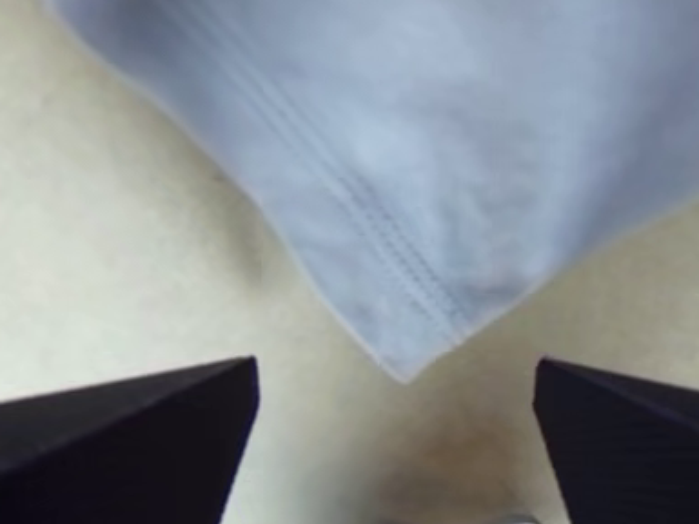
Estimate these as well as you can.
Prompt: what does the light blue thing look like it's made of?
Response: it looks like it's made of fabric.

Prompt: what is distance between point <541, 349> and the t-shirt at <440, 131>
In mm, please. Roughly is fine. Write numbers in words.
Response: sixty-two millimetres

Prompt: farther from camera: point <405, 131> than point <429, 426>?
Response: no

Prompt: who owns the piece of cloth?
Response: i can't tell who owns it from a photo.

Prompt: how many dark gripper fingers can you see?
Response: two of them

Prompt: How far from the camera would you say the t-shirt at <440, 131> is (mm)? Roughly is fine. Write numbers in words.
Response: one hundred twelve millimetres

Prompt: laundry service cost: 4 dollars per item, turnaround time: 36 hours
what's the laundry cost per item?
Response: it's 4 dollars per item.

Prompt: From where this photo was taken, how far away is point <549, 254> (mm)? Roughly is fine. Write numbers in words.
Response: one hundred twenty-seven millimetres

